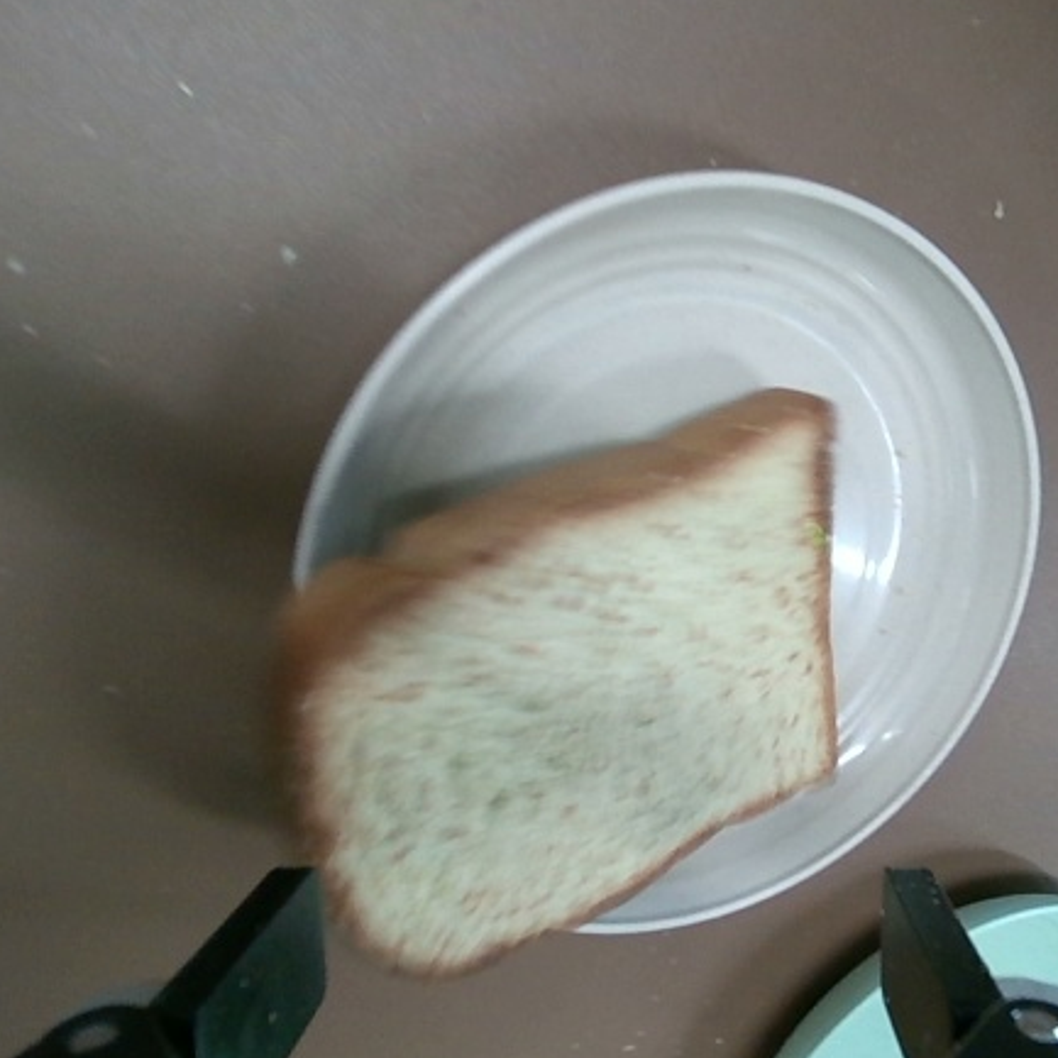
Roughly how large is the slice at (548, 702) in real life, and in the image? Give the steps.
Real size ≈ 13.3 cm
Edges: (296, 804), (827, 591)
Size in the image = √((827 − 296)² + (804 − 591)²) = 572 px
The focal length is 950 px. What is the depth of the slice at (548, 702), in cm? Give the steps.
Distance from the camera = focal length × real size / size in the image = 950 × 13.3 / 572 = 22.1 cm
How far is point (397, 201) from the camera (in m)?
0.206
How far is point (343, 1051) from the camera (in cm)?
27.1
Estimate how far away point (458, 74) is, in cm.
20.3
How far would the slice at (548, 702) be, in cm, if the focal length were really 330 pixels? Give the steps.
Distance from the camera = focal length × real size / size in the image = 330 × 13.3 / 572 = 7.7 cm
